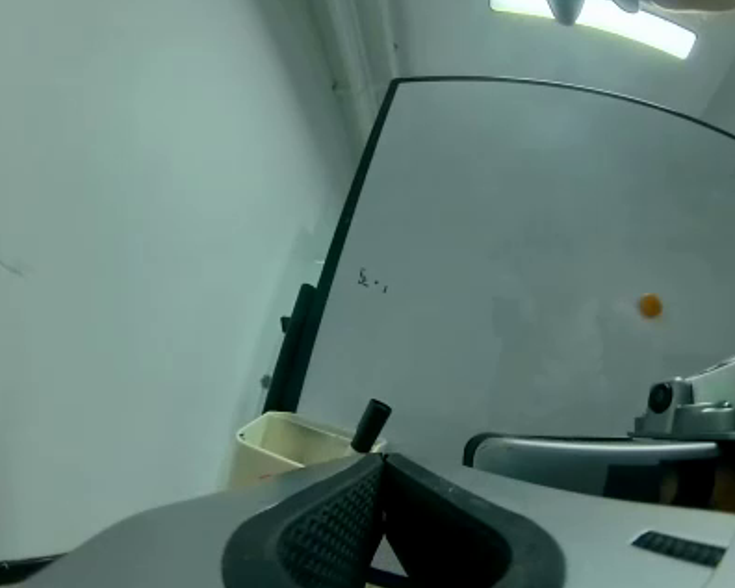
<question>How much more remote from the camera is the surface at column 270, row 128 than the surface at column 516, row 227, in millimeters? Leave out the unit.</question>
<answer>1291</answer>
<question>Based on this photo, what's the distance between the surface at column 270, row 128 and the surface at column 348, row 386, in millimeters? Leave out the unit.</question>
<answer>1895</answer>
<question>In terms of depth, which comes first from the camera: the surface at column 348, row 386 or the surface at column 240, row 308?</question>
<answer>surface at column 348, row 386</answer>
